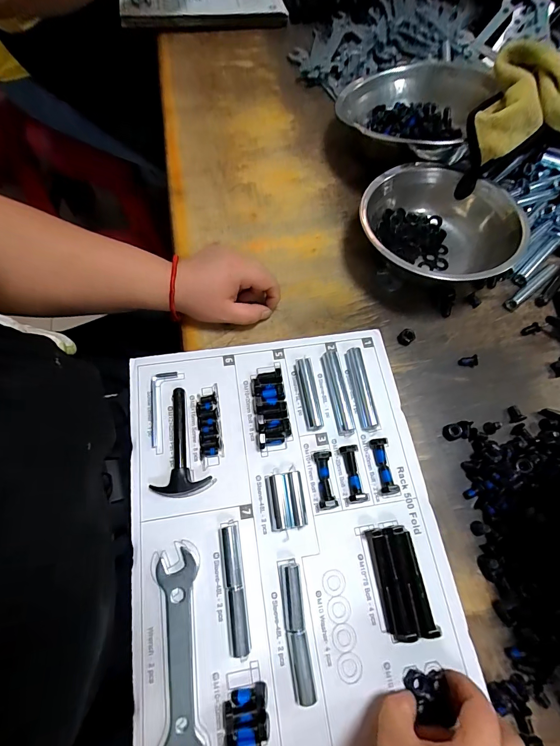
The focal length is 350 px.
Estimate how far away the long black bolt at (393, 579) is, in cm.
30.8
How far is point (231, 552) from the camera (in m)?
0.30
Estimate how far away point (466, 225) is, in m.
0.39
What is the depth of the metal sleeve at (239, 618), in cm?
29.2
